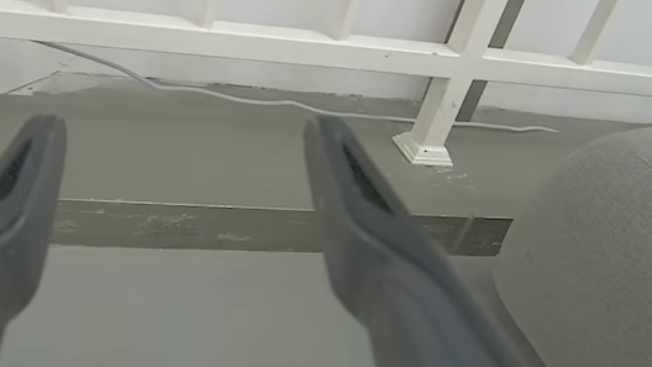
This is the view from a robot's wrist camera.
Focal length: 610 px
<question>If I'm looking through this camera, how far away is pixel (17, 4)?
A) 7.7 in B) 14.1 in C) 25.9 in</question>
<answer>C</answer>
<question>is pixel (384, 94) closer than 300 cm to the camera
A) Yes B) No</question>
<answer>A</answer>
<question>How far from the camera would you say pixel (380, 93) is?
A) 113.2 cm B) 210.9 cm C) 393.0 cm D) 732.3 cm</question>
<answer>A</answer>
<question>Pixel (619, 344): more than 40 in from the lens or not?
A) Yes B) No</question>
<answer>B</answer>
